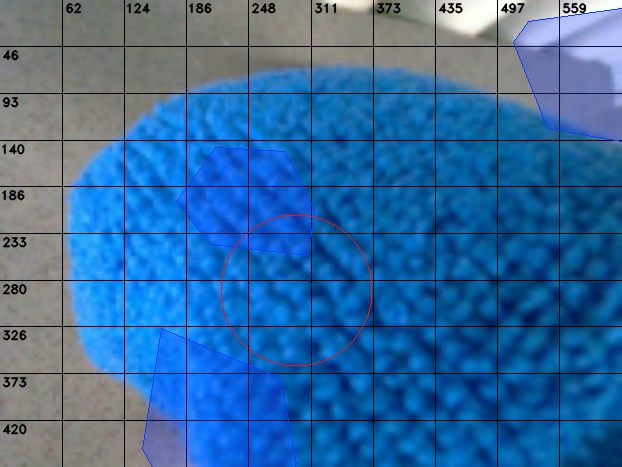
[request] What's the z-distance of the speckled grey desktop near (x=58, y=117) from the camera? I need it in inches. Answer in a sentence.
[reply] From the lens, the speckled grey desktop near (x=58, y=117) is about 12.2 in away.
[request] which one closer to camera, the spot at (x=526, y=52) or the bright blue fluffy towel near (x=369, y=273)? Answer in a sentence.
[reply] Of the spot at (x=526, y=52) and the bright blue fluffy towel near (x=369, y=273), the lower depth value goes to the bright blue fluffy towel near (x=369, y=273).
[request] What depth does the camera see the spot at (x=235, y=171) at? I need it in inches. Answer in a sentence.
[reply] Relative to the camera, the spot at (x=235, y=171) sits at a depth of 2.9 in.
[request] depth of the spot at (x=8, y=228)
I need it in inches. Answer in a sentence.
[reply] Along the camera's viewing axis, the spot at (x=8, y=228) is 11.4 in out.
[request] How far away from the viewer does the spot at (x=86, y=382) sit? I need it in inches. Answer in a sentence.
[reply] Along the camera's viewing axis, the spot at (x=86, y=382) is 11.9 in out.
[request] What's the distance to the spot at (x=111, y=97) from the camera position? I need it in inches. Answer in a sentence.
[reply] Along the camera's viewing axis, the spot at (x=111, y=97) is 12.9 in out.
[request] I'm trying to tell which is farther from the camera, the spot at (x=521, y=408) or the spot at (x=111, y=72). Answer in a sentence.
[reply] Of the spot at (x=521, y=408) and the spot at (x=111, y=72), the one with the larger depth is the spot at (x=111, y=72).
